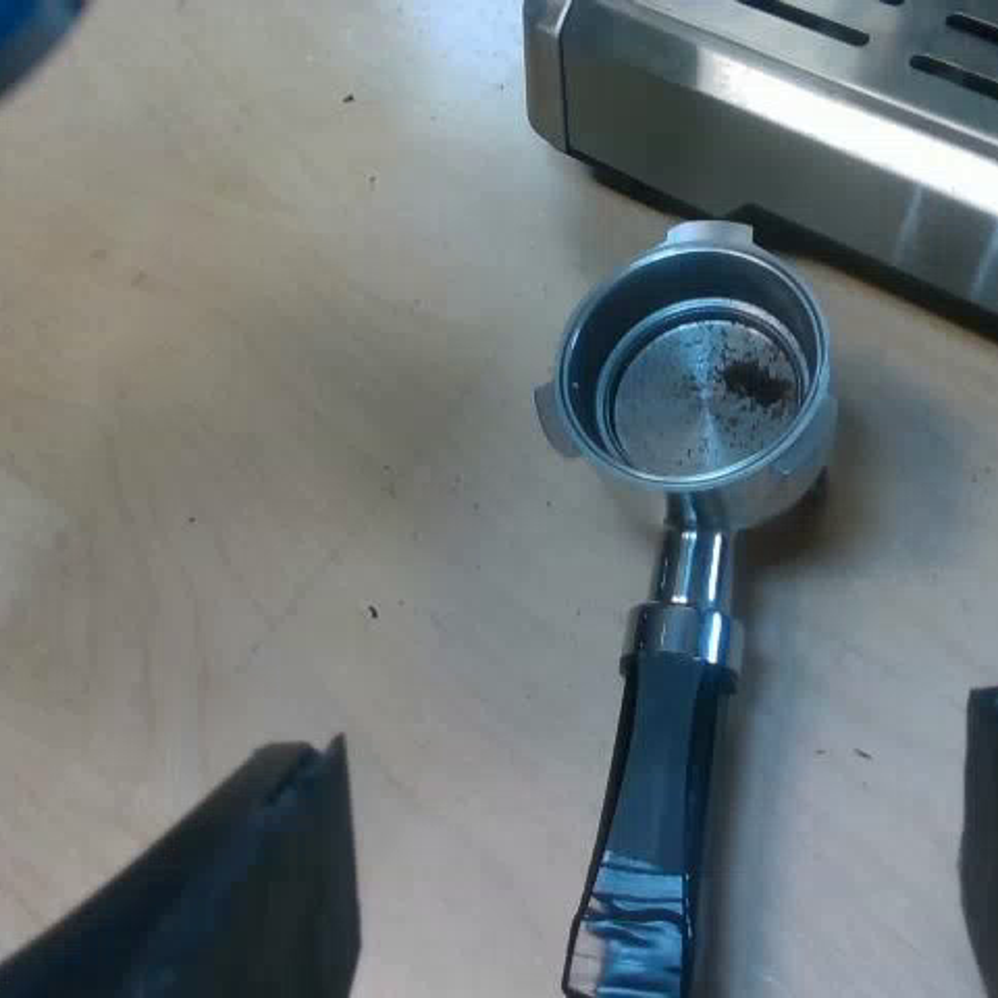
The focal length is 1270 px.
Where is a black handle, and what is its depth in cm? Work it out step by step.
Location: (635, 930)
Endpoints: (602, 822), (702, 836)
Apparent span = sqrt((702 - 602)^2 + (836 - 822)^2) = 101 px
Actual span ≈ 2.0 cm
Depth = focal length * actual span / apparent span = 1270 * 2.0 / 101 = 25.1 cm
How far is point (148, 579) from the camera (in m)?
0.35
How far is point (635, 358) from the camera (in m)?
0.29
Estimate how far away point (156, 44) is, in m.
0.46
